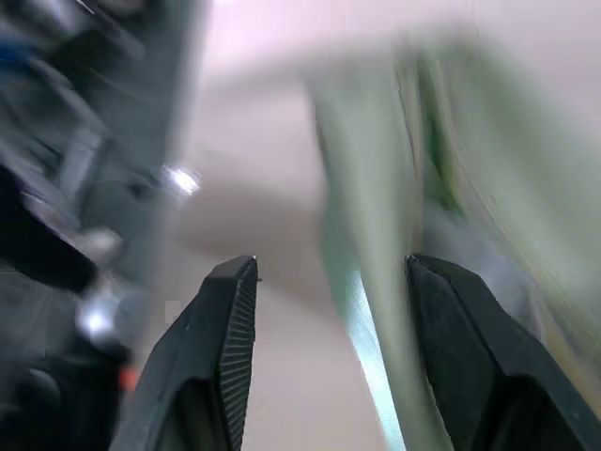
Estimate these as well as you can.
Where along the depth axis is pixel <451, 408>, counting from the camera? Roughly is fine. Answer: Close to 3 inches.
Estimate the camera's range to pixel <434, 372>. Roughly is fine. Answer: Its depth is about 3 inches.
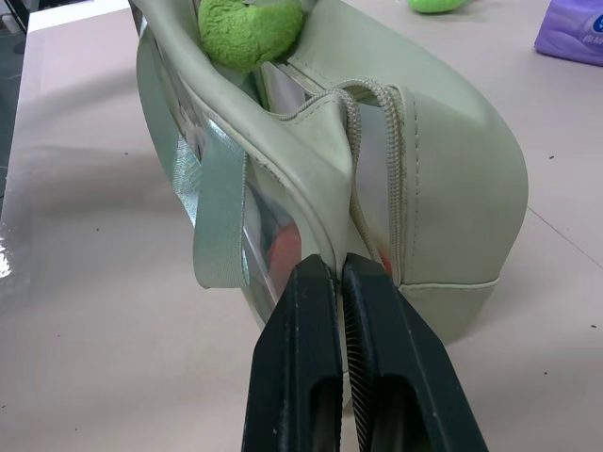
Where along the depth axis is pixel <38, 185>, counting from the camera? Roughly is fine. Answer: Close to 13 inches.
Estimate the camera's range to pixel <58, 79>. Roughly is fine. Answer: Its depth is about 19 inches.
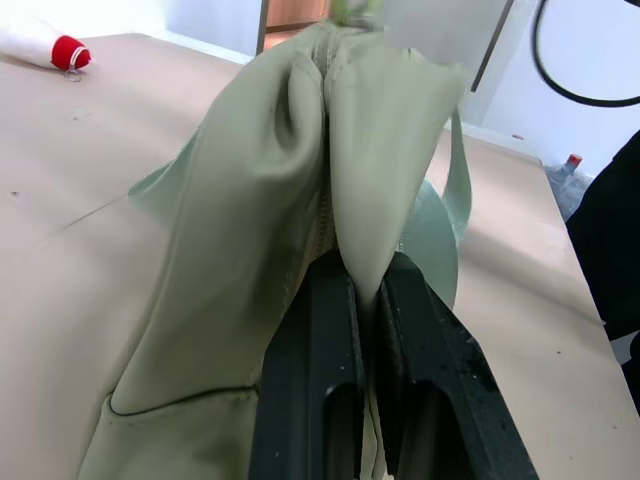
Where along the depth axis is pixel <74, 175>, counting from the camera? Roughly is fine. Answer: Close to 12 inches.
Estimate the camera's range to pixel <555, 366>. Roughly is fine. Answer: Its depth is about 10 inches.
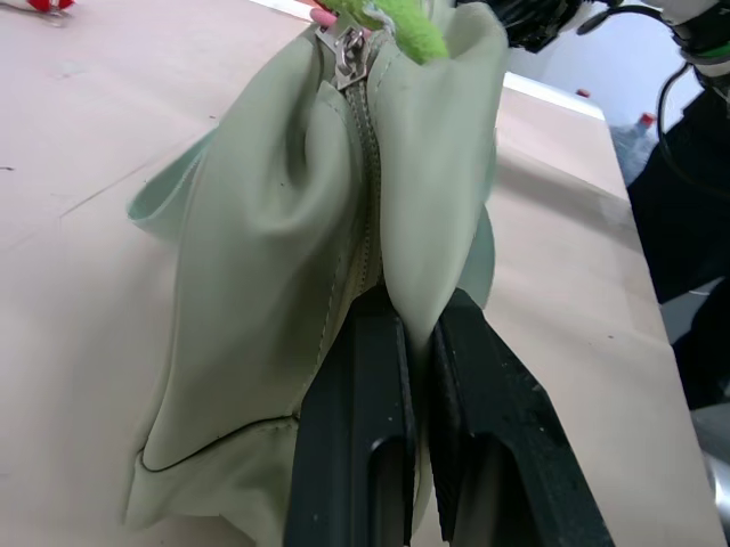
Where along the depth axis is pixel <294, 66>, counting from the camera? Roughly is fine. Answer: Close to 4 inches.
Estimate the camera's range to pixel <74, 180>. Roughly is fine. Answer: Its depth is about 11 inches.
